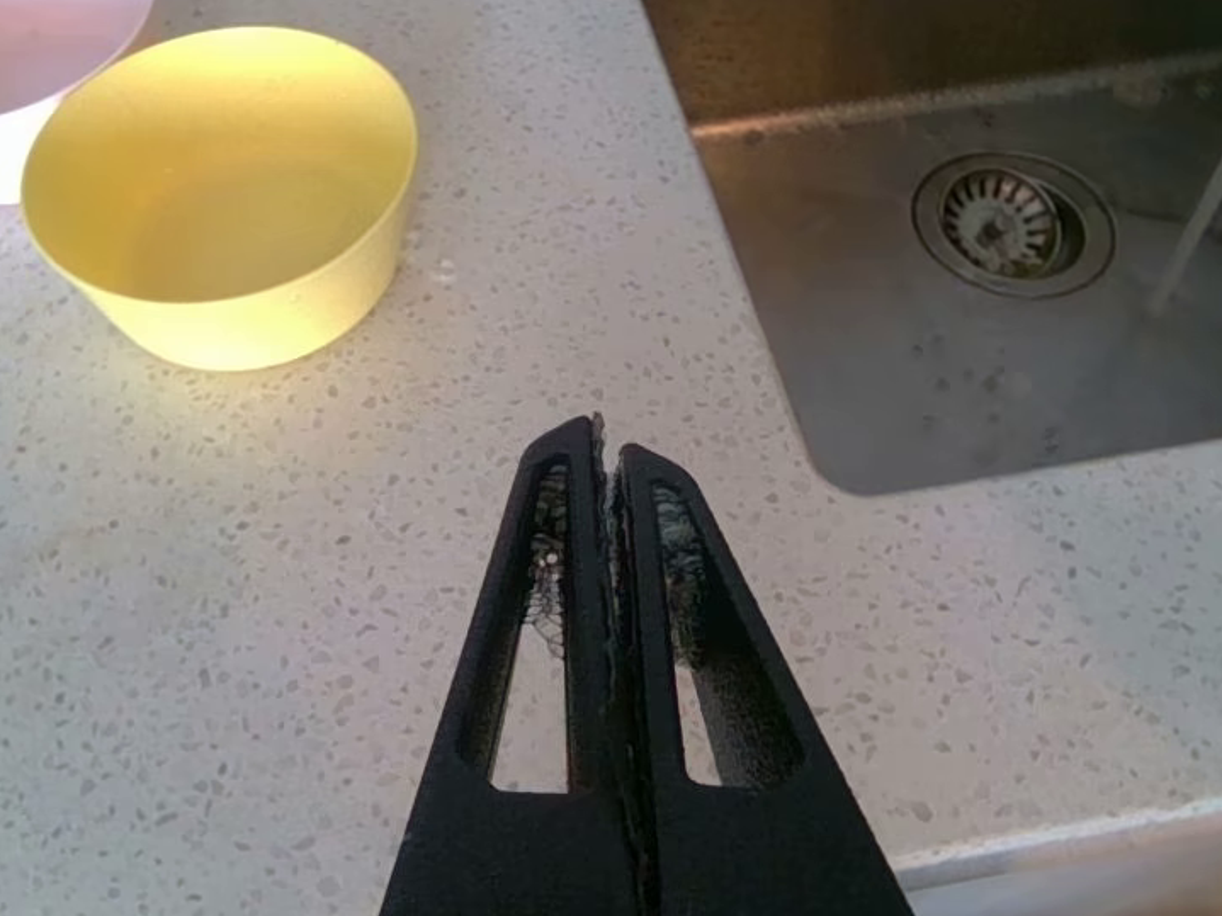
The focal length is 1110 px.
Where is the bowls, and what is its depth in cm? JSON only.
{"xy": [214, 191], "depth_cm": 38.6}
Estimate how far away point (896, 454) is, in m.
0.576
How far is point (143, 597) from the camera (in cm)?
31.4
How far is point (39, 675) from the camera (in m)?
0.303
